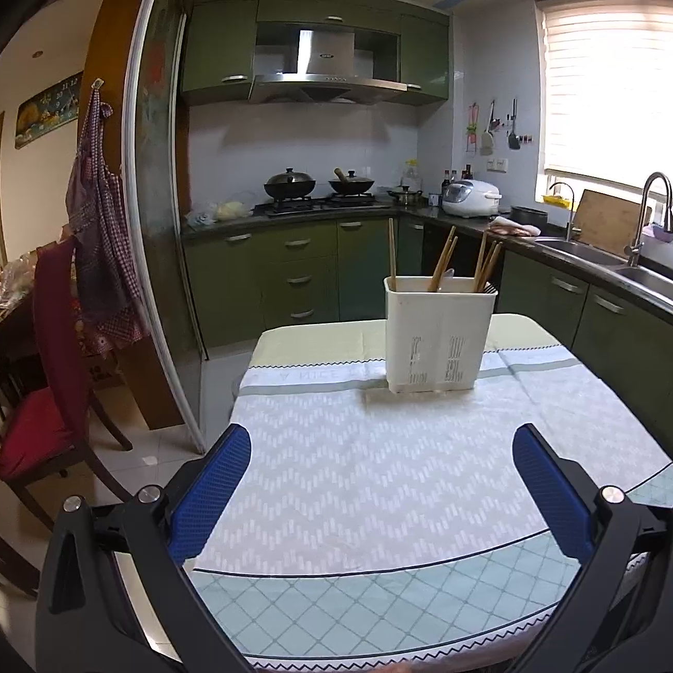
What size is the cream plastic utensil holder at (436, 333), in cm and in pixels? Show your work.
Real size ≈ 13.7 cm
Edge pixels: (385, 334), (486, 334)
Size in pixels = 486 − 385 = 101 px
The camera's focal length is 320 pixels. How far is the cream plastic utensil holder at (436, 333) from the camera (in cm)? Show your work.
Distance = focal length × real size ÷ size in pixels = 320 × 13.7 ÷ 101 = 43.4 cm
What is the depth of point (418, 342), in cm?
41.5
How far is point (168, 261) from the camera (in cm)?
118.9
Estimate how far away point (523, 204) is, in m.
1.611
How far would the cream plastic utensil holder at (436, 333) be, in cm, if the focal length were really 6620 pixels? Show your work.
Distance = focal length × real size ÷ size in pixels = 6620 × 13.7 ÷ 101 = 898.0 cm
